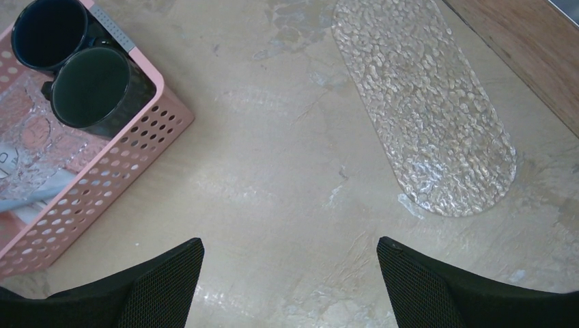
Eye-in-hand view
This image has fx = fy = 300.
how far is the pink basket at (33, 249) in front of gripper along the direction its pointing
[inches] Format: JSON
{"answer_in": 3.7}

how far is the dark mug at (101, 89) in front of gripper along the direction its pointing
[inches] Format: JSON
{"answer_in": 8.2}

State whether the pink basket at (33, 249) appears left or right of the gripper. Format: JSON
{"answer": "left"}

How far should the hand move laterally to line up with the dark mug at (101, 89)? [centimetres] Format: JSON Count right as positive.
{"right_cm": -20.3}

